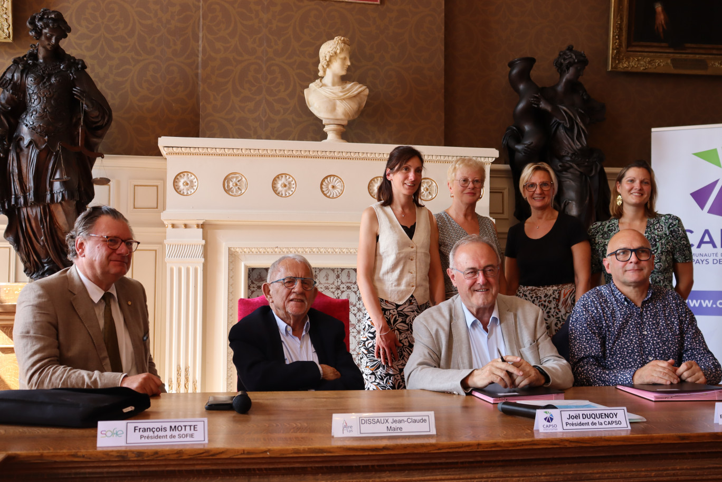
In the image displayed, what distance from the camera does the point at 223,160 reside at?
3.81 meters

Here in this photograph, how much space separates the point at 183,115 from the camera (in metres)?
4.46

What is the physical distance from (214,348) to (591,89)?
3.52m

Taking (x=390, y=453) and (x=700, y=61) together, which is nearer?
(x=390, y=453)

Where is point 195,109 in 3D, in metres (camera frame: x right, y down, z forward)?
(-1.21, -0.96, 4.48)

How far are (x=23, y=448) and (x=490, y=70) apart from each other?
4426 mm

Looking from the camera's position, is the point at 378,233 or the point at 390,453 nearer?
the point at 390,453

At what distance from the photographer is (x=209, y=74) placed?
13.6ft

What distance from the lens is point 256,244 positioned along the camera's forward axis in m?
3.83

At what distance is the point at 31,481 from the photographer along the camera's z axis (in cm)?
107

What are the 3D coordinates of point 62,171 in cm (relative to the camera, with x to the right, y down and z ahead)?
(-176, -41, 363)

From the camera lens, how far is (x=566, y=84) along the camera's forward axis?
446 cm

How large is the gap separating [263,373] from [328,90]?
8.14 feet

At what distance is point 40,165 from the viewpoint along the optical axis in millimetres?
3646

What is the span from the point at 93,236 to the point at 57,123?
2160mm

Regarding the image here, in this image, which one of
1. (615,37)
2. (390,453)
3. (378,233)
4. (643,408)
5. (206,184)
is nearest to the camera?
(390,453)

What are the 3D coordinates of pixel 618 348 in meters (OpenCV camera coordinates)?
(0.84, 0.35, 2.00)

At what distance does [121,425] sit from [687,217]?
4.15 meters

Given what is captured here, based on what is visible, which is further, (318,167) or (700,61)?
(700,61)

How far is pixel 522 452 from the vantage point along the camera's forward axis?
1171 millimetres

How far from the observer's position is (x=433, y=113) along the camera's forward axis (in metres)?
4.48

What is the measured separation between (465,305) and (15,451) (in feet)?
4.30

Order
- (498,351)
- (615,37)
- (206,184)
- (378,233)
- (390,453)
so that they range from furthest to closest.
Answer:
(615,37) > (206,184) > (378,233) > (498,351) > (390,453)
